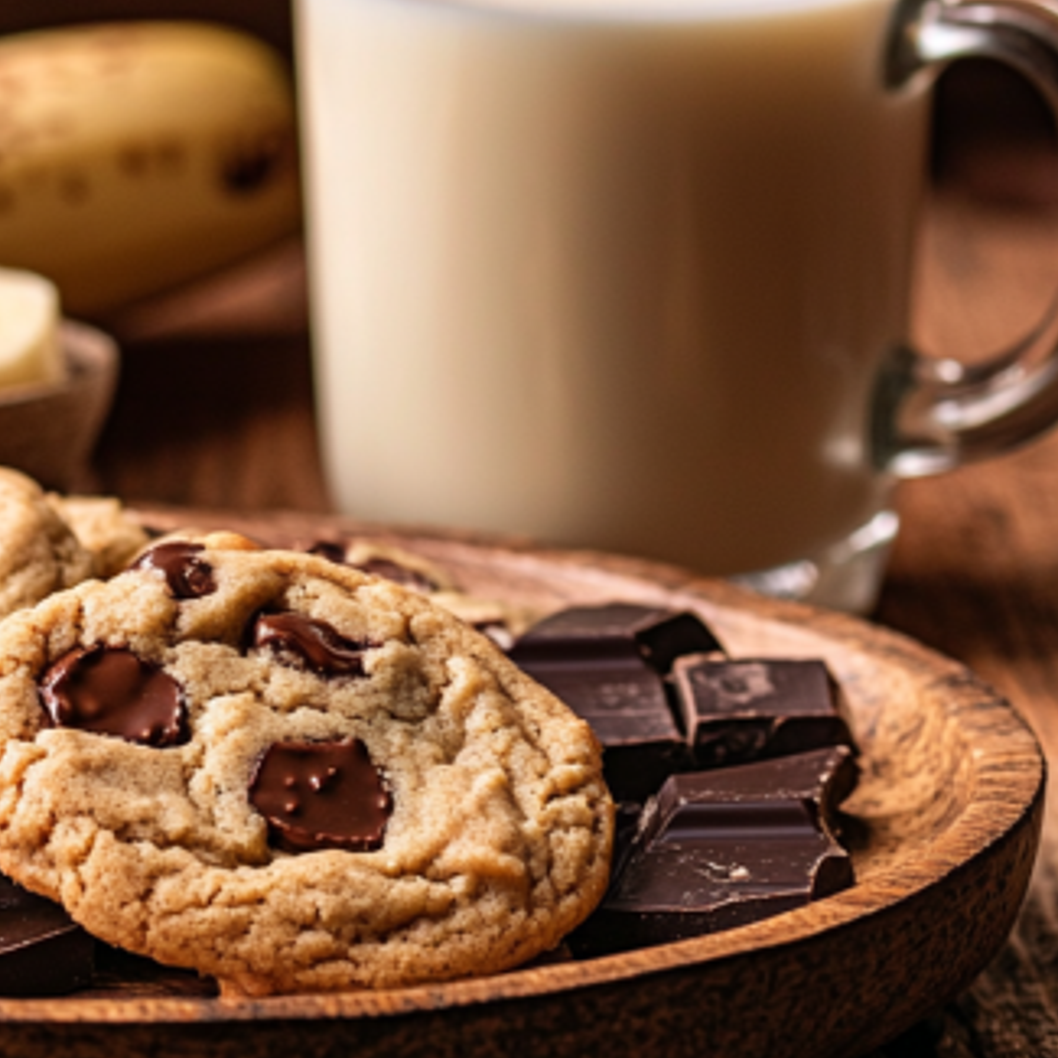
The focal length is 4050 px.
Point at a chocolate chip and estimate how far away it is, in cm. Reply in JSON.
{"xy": [115, 698], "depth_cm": 46.3}
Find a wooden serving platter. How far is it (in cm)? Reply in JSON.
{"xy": [109, 1043], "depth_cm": 42.7}
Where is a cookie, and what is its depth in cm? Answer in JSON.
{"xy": [281, 776], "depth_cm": 45.8}
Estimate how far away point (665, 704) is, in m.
0.502
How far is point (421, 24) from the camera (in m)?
0.607
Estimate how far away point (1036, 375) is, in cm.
62.5
